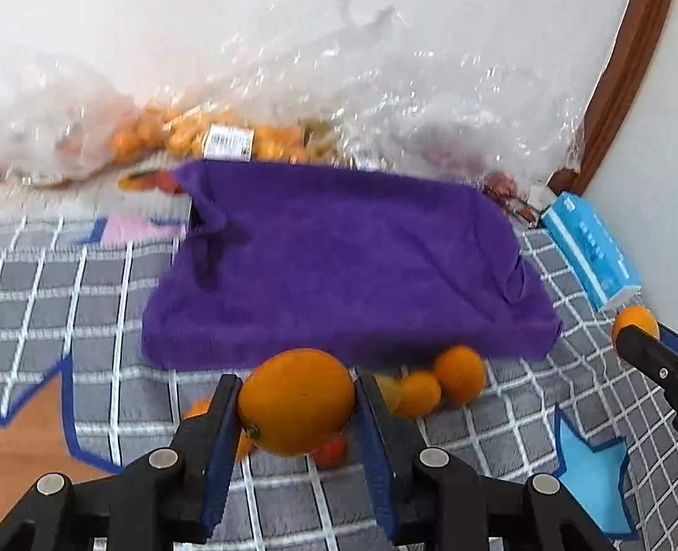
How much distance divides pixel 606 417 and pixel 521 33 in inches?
20.75

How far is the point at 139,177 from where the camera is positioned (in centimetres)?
35.6

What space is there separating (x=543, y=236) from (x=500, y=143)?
5.44 inches

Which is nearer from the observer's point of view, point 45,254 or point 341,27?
point 45,254

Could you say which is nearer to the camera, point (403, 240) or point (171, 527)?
point (171, 527)

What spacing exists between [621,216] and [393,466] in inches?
29.11

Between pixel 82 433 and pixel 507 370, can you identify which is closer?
pixel 82 433

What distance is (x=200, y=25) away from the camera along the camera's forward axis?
1.200 feet

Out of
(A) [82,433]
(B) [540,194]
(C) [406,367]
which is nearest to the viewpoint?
(A) [82,433]

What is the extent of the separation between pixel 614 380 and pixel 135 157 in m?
0.587

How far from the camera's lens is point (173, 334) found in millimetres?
216

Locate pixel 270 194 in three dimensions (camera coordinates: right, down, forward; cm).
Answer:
(-6.7, -8.0, 36.8)

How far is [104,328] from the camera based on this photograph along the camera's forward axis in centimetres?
23.6

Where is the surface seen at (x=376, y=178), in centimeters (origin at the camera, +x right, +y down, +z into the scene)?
(4.2, -10.4, 40.3)

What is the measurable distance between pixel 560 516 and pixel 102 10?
0.543 metres

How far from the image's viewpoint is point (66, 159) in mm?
285

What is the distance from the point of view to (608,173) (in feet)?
1.933

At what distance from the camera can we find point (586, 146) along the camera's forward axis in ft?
1.975

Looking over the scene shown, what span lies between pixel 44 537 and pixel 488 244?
0.429 meters

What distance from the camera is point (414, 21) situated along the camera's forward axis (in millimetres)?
422

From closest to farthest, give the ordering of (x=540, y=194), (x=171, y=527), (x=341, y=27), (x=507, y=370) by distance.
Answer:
(x=171, y=527)
(x=507, y=370)
(x=341, y=27)
(x=540, y=194)

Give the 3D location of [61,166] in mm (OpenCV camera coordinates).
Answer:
(-263, -109, 286)

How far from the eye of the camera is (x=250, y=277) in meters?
0.300
